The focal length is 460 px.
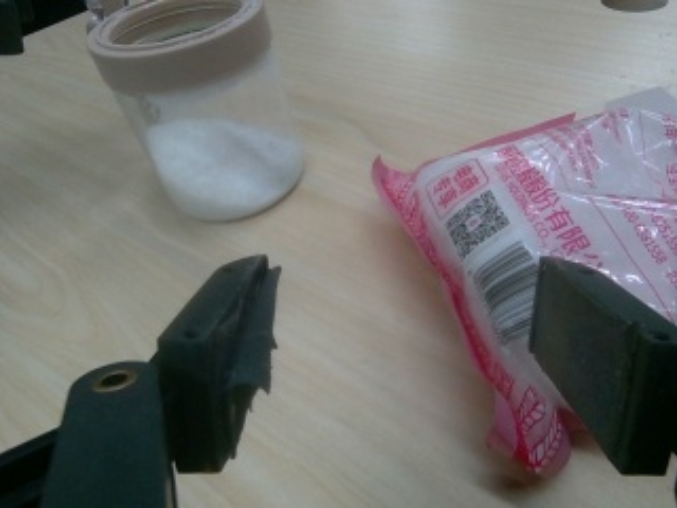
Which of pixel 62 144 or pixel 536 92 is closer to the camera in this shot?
pixel 536 92

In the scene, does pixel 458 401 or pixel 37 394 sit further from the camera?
pixel 37 394

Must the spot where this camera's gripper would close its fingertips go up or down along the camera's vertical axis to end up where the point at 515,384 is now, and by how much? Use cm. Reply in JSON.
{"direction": "down", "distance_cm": 3.2}

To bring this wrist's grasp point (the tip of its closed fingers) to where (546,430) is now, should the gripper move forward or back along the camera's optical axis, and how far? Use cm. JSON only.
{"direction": "forward", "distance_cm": 1.8}

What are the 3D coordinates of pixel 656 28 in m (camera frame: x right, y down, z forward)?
(0.239, -0.169, 0.332)

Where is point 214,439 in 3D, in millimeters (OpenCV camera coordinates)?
(-19, 28, 70)

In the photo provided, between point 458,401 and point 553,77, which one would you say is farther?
point 553,77

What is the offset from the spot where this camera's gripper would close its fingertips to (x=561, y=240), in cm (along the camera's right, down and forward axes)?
(5.5, -1.1, 2.6)

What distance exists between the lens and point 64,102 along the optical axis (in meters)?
0.393

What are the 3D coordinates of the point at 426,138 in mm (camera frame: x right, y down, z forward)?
(54, -70, 277)

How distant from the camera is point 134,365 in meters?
0.069

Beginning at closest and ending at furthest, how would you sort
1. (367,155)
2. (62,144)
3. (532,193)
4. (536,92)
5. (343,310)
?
(532,193), (343,310), (367,155), (536,92), (62,144)

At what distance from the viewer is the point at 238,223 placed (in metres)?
0.249

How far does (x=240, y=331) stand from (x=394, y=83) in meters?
0.291

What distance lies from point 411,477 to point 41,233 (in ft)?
0.805

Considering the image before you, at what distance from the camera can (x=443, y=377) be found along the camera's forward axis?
0.169 metres

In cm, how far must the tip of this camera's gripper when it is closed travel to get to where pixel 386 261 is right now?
10.2

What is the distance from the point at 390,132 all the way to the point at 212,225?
0.123 metres

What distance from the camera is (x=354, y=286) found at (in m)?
0.206

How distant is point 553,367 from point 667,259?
6.4 centimetres

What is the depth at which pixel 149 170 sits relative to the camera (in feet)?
0.982

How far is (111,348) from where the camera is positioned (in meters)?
0.204

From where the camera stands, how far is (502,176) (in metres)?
0.167

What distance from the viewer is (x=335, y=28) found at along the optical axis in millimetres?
422

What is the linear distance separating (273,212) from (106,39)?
0.357 ft

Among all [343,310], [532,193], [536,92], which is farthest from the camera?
[536,92]

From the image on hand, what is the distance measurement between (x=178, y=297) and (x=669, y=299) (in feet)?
0.629
